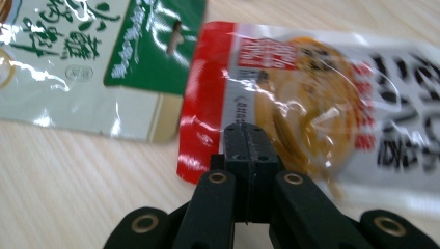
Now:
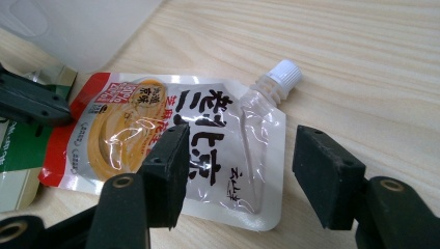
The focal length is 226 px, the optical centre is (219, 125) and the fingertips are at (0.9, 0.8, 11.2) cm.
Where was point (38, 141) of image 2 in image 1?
[171, 62]
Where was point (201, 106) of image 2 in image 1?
[419, 79]
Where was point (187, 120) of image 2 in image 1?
[407, 98]
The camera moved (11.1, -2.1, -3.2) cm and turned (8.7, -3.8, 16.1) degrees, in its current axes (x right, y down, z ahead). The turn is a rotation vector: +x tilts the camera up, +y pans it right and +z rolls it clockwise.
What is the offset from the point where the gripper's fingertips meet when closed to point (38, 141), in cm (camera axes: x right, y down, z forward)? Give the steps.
Same point in image 1: (171, 62)
Lens distortion: small
Without the rotation = (171, 62) rotated by (-8.7, 3.8, -16.1) degrees = (177, 111)
Shift in x = 177 - 38 = 139 px
Pixels from centre = 177 - 219 = -42 px
Depth = (focal length * move right - pixels from centre * move ahead) / shift = (226 * 11.1 - (-42) * (-3.2)) / 139 = (2508.6 - 134.4) / 139 = 2374.2 / 139 = 17.1 cm
Right of the camera = (x - centre x) * depth / focal length = (38 - 219) * 17.1 / 226 = -13.7 cm
Down from the camera = (y - centre y) * depth / focal length = (141 - 125) * 17.1 / 226 = 1.2 cm
Offset = (right, down, depth) - fingertips = (-13.7, 1.2, 17.1) - (0.9, 0.8, 11.2) = (-14.6, 0.4, 5.9) cm
Is that point where the fingertips would close? no
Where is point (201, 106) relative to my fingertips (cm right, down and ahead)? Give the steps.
Same point in image 1: (419, 79)
Lens distortion: small
Without the rotation = (419, 79) rotated by (-8.7, 3.8, -16.1) degrees = (422, 55)
Shift in x = 422 - 201 = 221 px
Pixels from centre = 422 - 219 = 203 px
Depth = (focal length * move right - pixels from centre * move ahead) / shift = (226 * 11.1 - 203 * (-3.2)) / 221 = (2508.6 - (-649.6)) / 221 = 3158.2 / 221 = 14.3 cm
Right of the camera = (x - centre x) * depth / focal length = (201 - 219) * 14.3 / 226 = -1.1 cm
Down from the camera = (y - centre y) * depth / focal length = (106 - 125) * 14.3 / 226 = -1.2 cm
Offset = (right, down, depth) - fingertips = (-1.1, -1.2, 14.3) - (0.9, 0.8, 11.2) = (-2.0, -2.0, 3.1) cm
Is that point where the fingertips would close? no
